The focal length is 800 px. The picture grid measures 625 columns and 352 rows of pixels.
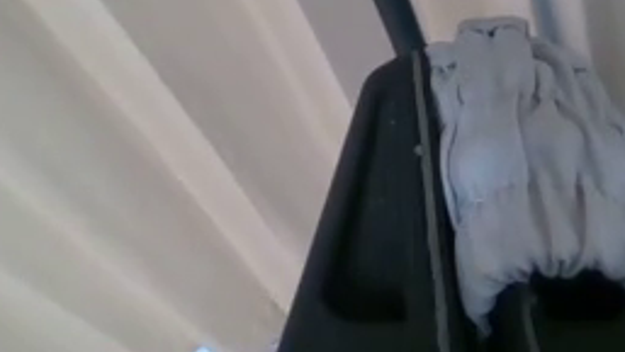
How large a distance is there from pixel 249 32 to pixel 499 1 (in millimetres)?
239

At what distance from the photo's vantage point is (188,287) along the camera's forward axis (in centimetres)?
114.7

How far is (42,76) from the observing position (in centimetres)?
81.0

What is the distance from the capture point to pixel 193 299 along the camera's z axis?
46.06 inches

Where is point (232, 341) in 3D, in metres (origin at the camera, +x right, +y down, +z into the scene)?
(-0.122, 0.256, 1.268)

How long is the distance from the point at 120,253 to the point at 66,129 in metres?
0.246

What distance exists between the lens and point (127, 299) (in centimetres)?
116.2

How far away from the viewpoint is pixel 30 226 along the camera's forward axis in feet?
3.337

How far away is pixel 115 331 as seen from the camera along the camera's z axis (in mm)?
1255

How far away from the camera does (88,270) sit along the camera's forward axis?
110.2 centimetres

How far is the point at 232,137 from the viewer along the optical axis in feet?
2.885

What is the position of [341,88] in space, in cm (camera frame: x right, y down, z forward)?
(3.1, -9.1, 81.6)

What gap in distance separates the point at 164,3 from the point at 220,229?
0.358 metres

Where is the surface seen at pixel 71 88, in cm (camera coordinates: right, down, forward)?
(-24.3, -9.0, 82.3)

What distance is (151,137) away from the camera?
87.4cm
